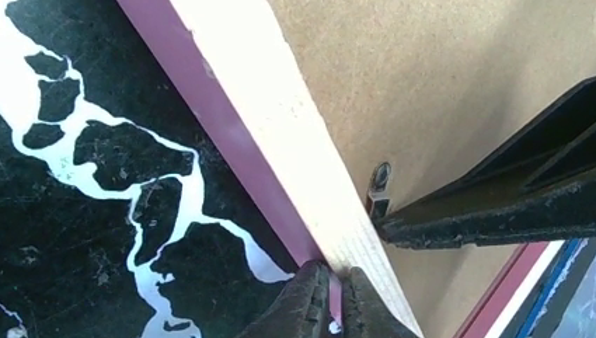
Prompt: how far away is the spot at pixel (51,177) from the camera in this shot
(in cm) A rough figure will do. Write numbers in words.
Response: Eleven centimetres

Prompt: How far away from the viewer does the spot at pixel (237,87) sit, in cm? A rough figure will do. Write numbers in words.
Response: Ten centimetres

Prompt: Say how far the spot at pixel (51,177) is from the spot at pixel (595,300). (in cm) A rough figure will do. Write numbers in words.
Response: Forty-five centimetres

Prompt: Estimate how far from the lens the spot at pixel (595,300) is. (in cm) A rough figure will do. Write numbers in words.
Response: Forty-five centimetres

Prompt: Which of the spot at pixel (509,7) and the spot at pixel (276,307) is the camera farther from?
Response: The spot at pixel (509,7)

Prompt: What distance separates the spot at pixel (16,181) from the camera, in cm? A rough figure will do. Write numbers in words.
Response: Ten centimetres

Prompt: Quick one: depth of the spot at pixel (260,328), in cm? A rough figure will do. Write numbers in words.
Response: Ten centimetres

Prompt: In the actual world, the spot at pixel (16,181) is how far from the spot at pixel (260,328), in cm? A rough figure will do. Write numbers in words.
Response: Five centimetres

